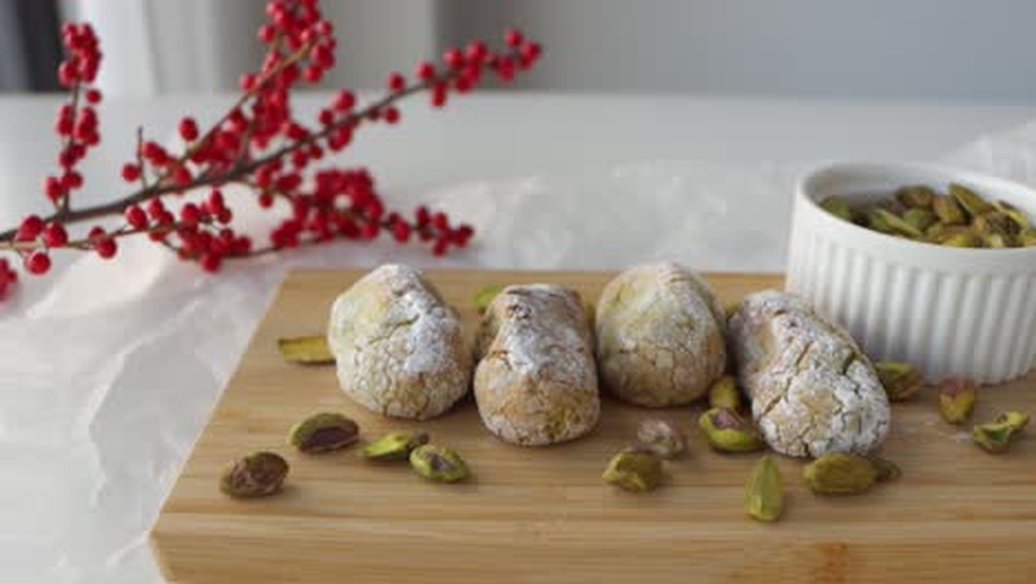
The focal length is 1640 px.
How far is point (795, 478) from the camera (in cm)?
35.9
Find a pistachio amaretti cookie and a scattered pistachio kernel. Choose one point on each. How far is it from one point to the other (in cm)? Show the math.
Pistachio amaretti cookie: pixel (806, 379), depth ≈ 36.7 cm
Scattered pistachio kernel: pixel (324, 432), depth ≈ 37.1 cm
Offset in the image plane ≈ 10.9 cm
Depth offset = 37.1 − 36.7 = 0.4 cm
Distance = √(offset in the image plane² + depth offset²) = √(10.9² + 0.4²) = 10.9 cm
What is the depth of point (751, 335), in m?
0.389
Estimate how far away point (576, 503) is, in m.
0.352
